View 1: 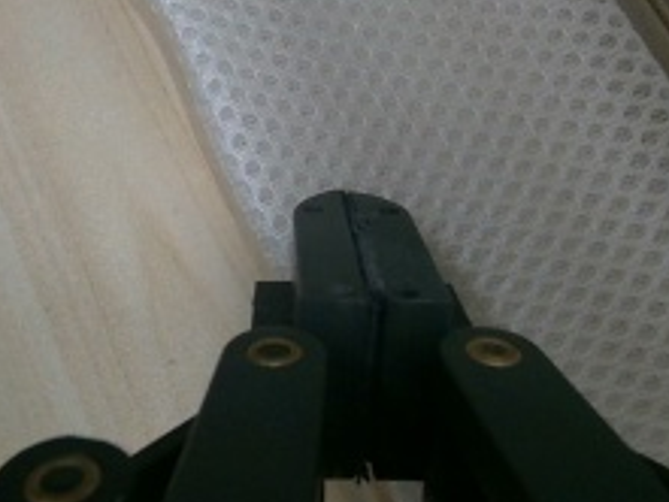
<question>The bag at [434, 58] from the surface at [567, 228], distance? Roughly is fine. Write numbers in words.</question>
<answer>Thirty-six millimetres.</answer>
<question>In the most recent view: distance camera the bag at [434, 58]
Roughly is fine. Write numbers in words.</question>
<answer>One hundred thirteen millimetres.</answer>
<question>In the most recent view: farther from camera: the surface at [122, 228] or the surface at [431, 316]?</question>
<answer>The surface at [122, 228].</answer>
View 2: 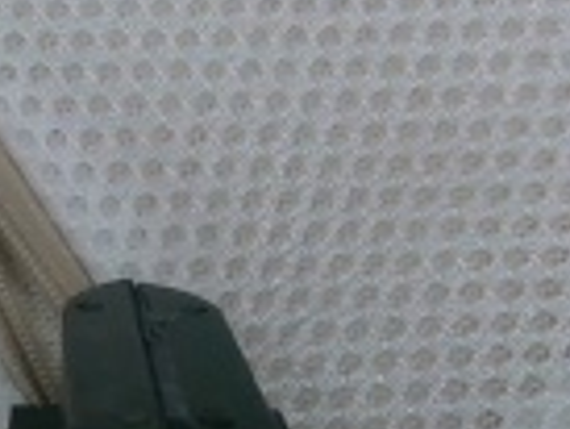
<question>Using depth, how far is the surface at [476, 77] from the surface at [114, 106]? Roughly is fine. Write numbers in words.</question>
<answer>Forty-six millimetres.</answer>
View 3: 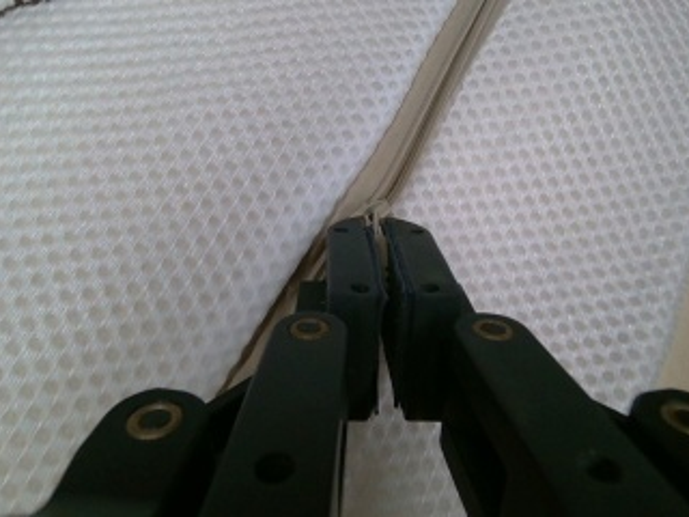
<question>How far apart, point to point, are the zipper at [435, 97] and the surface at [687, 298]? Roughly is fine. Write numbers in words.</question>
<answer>Eighty-four millimetres.</answer>
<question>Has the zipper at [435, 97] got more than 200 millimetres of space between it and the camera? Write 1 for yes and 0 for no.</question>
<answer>0</answer>
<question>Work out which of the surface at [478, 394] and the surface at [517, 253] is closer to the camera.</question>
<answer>The surface at [478, 394].</answer>
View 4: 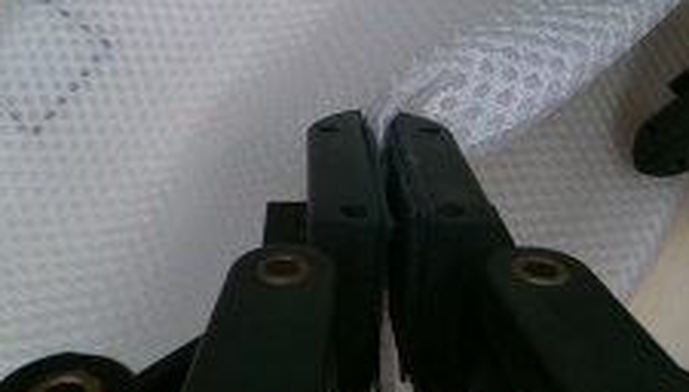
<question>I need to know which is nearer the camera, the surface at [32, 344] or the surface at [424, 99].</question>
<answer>The surface at [424, 99].</answer>
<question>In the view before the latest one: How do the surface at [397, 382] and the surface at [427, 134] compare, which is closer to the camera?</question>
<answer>The surface at [397, 382].</answer>
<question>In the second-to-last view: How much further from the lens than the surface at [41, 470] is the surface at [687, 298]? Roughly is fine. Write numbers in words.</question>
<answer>Twenty-six millimetres.</answer>
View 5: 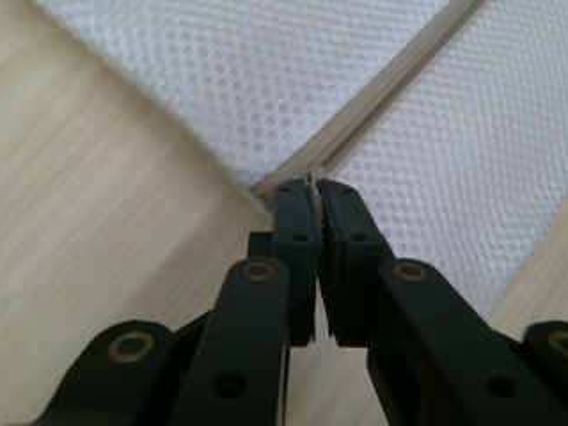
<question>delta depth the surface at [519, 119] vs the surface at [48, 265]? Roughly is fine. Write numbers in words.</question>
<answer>Twenty-one millimetres.</answer>
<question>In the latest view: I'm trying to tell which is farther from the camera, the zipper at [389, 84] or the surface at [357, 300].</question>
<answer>The zipper at [389, 84].</answer>
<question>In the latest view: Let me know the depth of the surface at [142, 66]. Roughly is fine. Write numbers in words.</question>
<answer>One hundred fifteen millimetres.</answer>
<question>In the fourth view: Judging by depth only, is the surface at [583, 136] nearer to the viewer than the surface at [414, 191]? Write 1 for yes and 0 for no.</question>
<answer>0</answer>
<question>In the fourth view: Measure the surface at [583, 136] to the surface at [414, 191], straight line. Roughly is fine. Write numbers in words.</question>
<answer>One hundred twenty millimetres.</answer>
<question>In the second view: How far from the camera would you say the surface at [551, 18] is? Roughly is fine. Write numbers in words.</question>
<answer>One hundred twenty-eight millimetres.</answer>
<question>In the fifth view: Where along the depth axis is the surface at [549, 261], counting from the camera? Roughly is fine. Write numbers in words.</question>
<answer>One hundred forty-three millimetres.</answer>
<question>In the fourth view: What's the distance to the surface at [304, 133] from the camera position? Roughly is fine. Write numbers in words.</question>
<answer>One hundred eighty-seven millimetres.</answer>
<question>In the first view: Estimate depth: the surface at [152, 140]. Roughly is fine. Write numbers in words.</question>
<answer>One hundred sixteen millimetres.</answer>
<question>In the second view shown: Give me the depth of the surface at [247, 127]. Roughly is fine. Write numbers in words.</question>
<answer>One hundred twenty millimetres.</answer>
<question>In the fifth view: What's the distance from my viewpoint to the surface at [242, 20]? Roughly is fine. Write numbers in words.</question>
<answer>One hundred twenty-seven millimetres.</answer>
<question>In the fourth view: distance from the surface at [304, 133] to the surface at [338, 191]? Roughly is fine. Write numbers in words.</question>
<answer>Ninety-nine millimetres.</answer>
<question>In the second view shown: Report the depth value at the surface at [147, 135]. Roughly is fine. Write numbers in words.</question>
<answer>One hundred eighteen millimetres.</answer>
